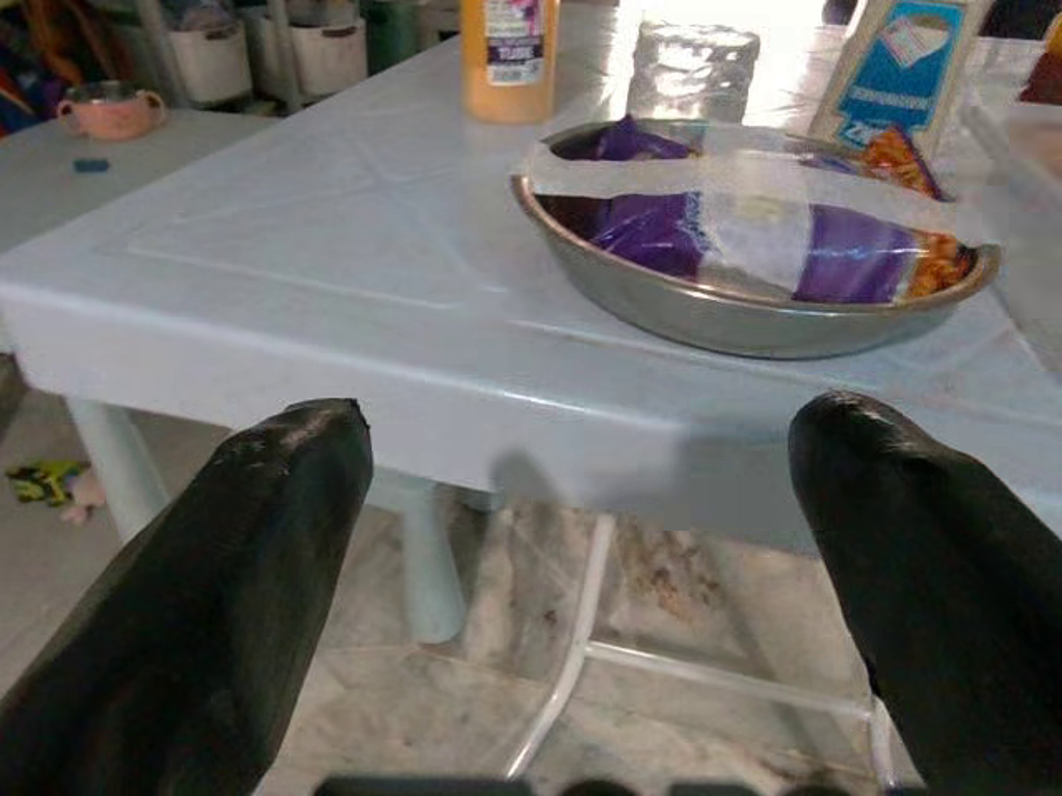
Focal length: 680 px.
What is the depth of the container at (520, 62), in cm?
38.4
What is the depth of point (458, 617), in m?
0.885
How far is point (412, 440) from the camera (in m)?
0.210
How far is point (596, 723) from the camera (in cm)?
82.3
